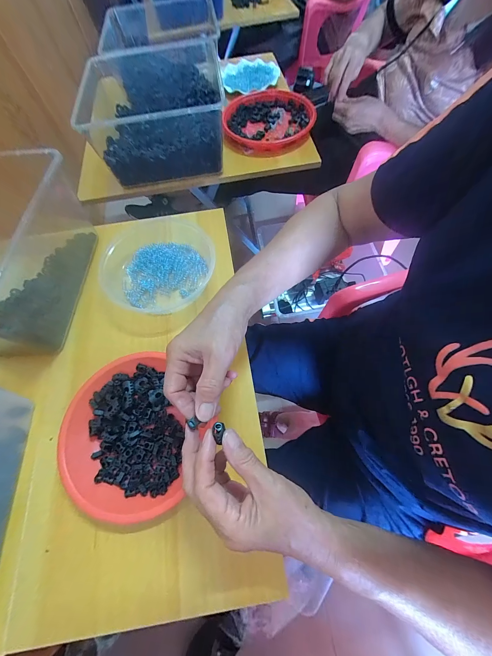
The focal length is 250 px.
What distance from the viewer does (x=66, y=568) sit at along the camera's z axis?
0.922 feet

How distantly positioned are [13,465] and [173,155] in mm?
626

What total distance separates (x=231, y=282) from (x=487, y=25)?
726 millimetres

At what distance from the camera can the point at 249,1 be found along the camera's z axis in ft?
3.878

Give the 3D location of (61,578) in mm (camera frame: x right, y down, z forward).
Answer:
(-202, 274, 276)

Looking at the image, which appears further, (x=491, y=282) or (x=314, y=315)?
(x=314, y=315)

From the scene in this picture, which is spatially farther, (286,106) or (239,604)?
(286,106)

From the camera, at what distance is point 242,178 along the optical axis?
2.035 ft

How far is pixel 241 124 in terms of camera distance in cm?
68.5

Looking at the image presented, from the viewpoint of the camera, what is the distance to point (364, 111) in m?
0.589

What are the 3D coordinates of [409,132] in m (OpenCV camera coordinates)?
(0.398, -0.474, 0.613)

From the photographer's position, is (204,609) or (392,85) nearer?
(204,609)

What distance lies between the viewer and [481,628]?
0.662ft

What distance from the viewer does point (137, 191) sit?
2.060 ft

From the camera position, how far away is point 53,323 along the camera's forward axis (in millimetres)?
370

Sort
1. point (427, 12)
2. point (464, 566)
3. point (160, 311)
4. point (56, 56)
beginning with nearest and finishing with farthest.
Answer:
point (464, 566), point (160, 311), point (427, 12), point (56, 56)

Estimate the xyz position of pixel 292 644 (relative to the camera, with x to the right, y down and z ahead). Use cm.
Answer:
(11.7, 79.4, 63.3)

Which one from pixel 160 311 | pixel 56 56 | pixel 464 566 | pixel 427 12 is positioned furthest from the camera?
pixel 56 56

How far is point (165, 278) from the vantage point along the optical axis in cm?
43.9

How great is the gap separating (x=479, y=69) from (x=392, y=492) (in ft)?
2.652

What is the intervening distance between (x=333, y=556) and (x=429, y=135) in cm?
37.9

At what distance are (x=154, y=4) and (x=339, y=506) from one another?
178.4 cm

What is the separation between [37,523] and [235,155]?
76.9 centimetres
